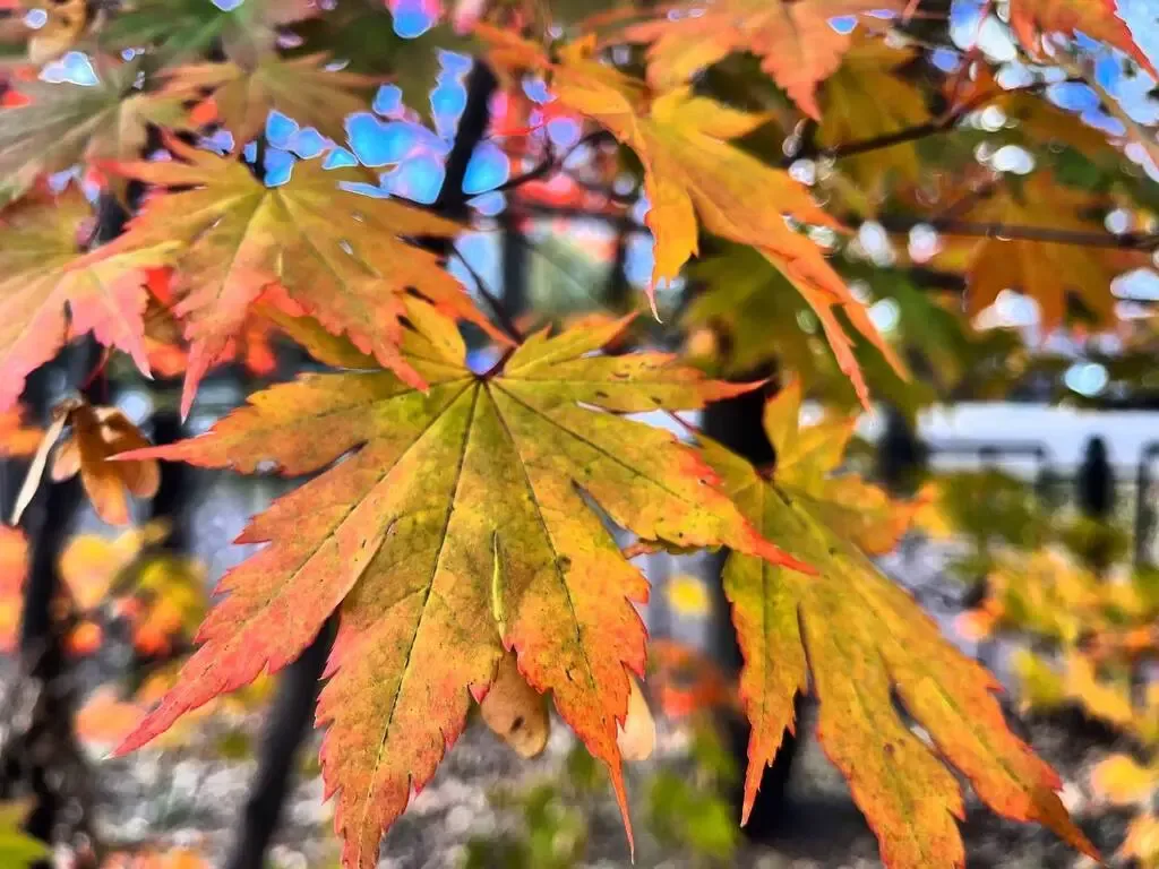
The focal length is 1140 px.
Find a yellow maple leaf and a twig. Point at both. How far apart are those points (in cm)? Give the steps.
Yellow maple leaf: pixel (704, 183), depth ≈ 14.1 cm
Twig: pixel (490, 299), depth ≈ 16.3 cm
Difference across the image ≈ 3.0 cm
Depth difference = 16.3 - 14.1 = 2.2 cm
Total distance = sqrt(difference across the image^2 + depth difference^2) = sqrt(3.0^2 + 2.2^2) = 3.7 cm
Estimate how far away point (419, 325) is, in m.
0.139
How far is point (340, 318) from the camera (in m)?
0.126
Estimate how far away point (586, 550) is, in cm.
11.9
